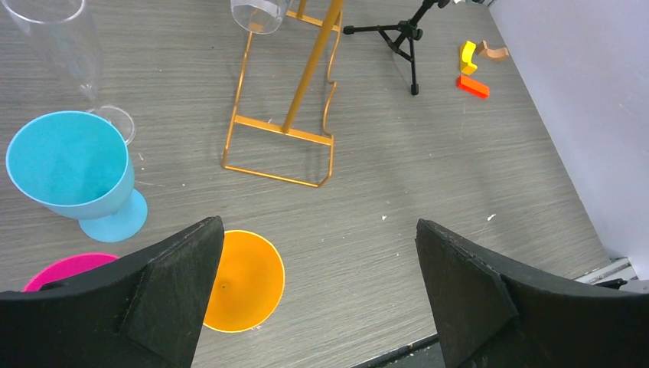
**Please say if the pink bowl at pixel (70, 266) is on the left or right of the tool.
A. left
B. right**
A. left

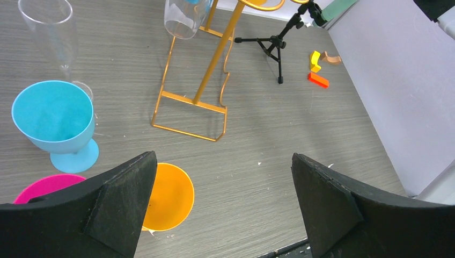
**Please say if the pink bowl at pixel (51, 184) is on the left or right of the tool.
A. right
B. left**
B. left

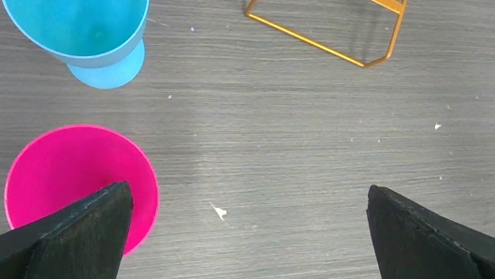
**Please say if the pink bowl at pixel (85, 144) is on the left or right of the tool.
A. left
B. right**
A. left

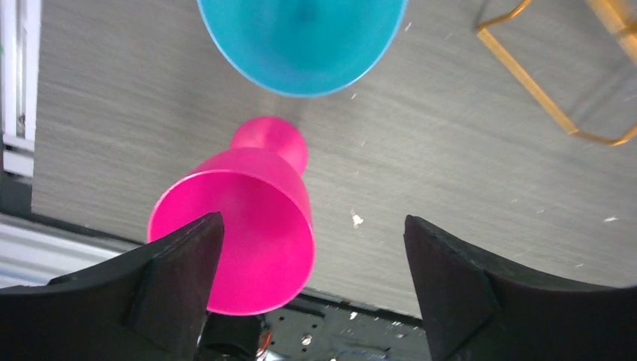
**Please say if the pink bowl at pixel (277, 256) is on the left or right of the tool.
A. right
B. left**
B. left

